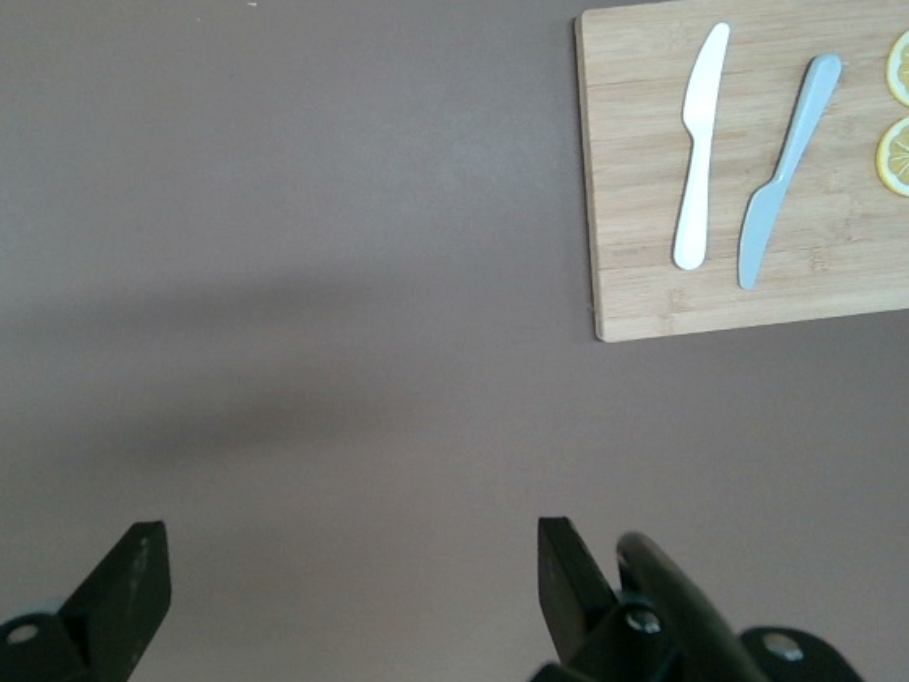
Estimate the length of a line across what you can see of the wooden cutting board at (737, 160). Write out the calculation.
Actual span ~ 21.5 cm
Opposite edges: (585, 172), (876, 150)
Apparent span = sqrt((876 - 585)**2 + (172 - 150)**2) = 292 px
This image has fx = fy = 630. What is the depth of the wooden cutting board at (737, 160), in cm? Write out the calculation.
Distance = focal length * actual span / apparent span = 630 * 21.5 / 292 = 46.4 cm
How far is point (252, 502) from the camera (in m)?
0.486
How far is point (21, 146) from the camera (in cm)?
44.6
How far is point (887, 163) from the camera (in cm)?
45.4
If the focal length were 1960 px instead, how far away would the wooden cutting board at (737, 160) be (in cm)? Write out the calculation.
Distance = focal length * actual span / apparent span = 1960 * 21.5 / 292 = 144.3 cm
